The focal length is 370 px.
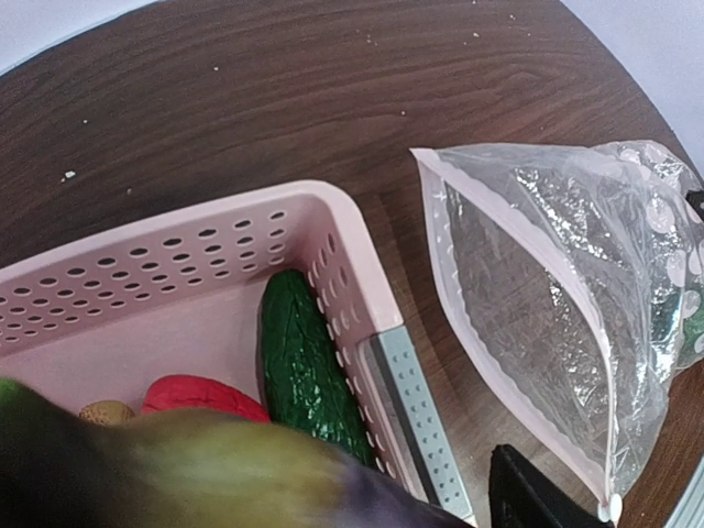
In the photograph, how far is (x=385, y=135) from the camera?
0.262 metres

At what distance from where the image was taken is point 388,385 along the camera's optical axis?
12.8 cm

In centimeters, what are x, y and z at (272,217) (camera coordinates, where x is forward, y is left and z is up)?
(14.9, 3.7, 2.4)

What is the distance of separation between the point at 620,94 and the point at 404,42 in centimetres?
34.9

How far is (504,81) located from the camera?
0.322 metres

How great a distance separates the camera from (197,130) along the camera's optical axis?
0.228 m

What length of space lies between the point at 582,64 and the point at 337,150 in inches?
16.08

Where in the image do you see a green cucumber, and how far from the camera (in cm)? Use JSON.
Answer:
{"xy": [303, 363], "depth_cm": 16.7}

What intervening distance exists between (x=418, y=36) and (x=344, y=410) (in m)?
0.341

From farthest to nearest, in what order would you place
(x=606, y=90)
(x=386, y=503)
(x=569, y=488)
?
1. (x=606, y=90)
2. (x=569, y=488)
3. (x=386, y=503)

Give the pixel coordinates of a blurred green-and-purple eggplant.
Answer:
(198, 473)

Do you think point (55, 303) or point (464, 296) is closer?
point (55, 303)

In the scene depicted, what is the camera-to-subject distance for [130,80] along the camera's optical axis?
228mm

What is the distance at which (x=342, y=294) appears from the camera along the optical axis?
0.498 feet

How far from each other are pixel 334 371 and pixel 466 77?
29.3 cm

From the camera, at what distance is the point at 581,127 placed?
336 millimetres

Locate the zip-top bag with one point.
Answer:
(572,286)

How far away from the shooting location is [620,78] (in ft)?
1.376

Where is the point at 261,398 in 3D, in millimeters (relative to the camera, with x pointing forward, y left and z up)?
(187, 54, -66)

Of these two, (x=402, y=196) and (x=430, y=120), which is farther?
(x=430, y=120)
